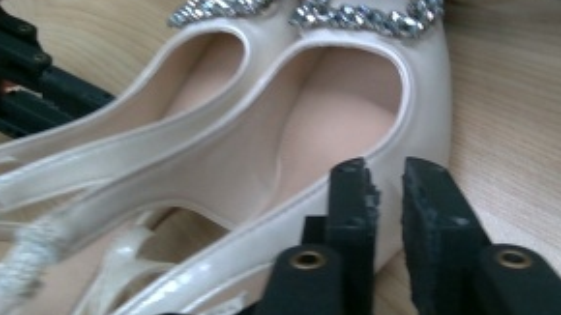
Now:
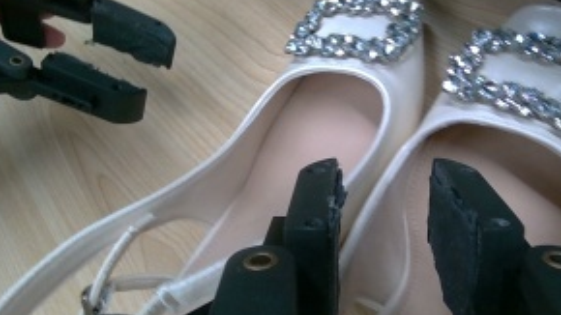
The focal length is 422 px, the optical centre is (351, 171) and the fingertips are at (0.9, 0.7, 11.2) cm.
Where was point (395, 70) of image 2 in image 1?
[258, 24]
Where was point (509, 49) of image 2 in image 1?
out of view
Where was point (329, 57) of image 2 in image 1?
[201, 20]
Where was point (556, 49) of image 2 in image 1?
out of view
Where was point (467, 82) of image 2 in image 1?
[310, 13]
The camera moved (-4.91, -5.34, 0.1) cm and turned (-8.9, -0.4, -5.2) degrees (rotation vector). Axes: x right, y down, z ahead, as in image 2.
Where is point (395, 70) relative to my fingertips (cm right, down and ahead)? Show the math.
Same point in image 1: (258, 24)
Lens distortion: small
Without the rotation = (258, 24) rotated by (8.9, 0.4, 5.2) degrees = (272, -63)
Parallax in y = -63 - 70 = -133 px
Pixels from centre = -63 - 171 = -234 px
Depth = (focal length * move down - pixels from centre * move ahead) / parallax = (422 * (-5.34) - (-234) * 0.1) / (-133) = (-2253.48 - (-23.4)) / (-133) = -2230.08 / (-133) = 16.8 cm
Right of the camera = (x - centre x) * depth / focal length = (395 - 351) * 16.8 / 422 = 1.8 cm
Down from the camera = (y - centre y) * depth / focal length = (70 - 171) * 16.8 / 422 = -4.0 cm
From the fingertips = (right, down, depth) - fingertips = (1.8, -4.0, 16.8) - (0.9, 0.7, 11.2) = (0.9, -4.7, 5.6) cm
Would the fingertips close on that exact spot? no
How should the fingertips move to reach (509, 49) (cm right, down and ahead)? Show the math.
Same point in image 1: out of view, so can't triangulate
Estimated depth: about 15.4 cm
Right of the camera = (x - centre x) * depth / focal length = (509 - 351) * 15.4 / 422 = 5.8 cm
Down from the camera = (y - centre y) * depth / focal length = (49 - 171) * 15.4 / 422 = -4.5 cm
From the fingertips = (right, down, depth) - fingertips = (5.8, -4.5, 15.4) - (0.9, 0.7, 11.2) = (4.9, -5.2, 4.2) cm
Would the fingertips close on that exact spot? no
